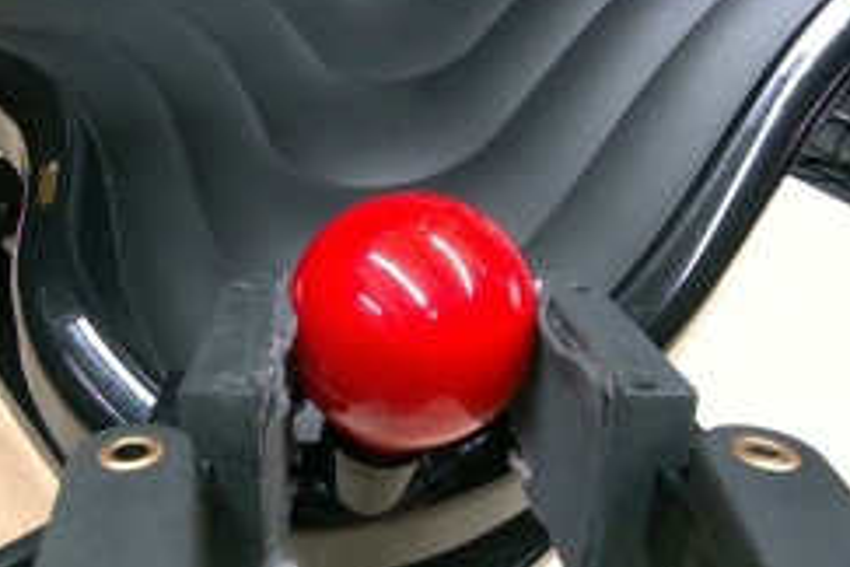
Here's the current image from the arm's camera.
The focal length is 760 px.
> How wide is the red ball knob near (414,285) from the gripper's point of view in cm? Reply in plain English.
It measures about 2.7cm.
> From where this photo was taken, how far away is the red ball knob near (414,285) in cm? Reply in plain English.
Approximately 8.1cm.
